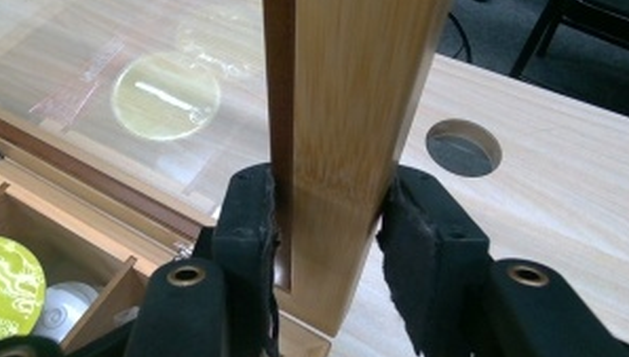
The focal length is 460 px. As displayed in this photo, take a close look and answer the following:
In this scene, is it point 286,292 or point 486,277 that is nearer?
point 486,277

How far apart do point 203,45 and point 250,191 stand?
30.3cm

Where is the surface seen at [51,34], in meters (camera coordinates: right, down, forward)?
(-0.213, -0.116, 0.356)

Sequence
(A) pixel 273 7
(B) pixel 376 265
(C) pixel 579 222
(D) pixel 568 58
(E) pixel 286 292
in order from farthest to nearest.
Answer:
(D) pixel 568 58
(C) pixel 579 222
(B) pixel 376 265
(E) pixel 286 292
(A) pixel 273 7

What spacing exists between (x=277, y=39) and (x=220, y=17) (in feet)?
1.13

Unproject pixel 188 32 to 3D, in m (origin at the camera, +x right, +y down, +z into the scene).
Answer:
(-0.103, -0.119, 0.367)

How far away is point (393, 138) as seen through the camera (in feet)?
0.24

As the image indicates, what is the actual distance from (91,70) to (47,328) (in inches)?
8.68

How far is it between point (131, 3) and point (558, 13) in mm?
831

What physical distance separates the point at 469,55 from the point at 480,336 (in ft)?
4.59

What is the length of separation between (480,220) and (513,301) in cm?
22.7

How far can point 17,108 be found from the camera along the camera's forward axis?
0.31 m

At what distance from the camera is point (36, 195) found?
0.18m

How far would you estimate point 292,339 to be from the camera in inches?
6.22

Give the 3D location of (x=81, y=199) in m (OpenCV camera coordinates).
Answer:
(-0.096, 0.009, 0.184)

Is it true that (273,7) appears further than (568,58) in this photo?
No

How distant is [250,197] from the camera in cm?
8.4

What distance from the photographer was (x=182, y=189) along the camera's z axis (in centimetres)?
28.0

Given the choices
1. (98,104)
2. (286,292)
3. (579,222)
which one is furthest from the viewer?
(98,104)

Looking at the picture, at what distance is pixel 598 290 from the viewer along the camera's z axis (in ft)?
0.85

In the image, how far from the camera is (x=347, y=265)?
0.11 meters

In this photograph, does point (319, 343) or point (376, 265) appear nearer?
point (319, 343)

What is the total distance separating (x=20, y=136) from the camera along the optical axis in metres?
0.19
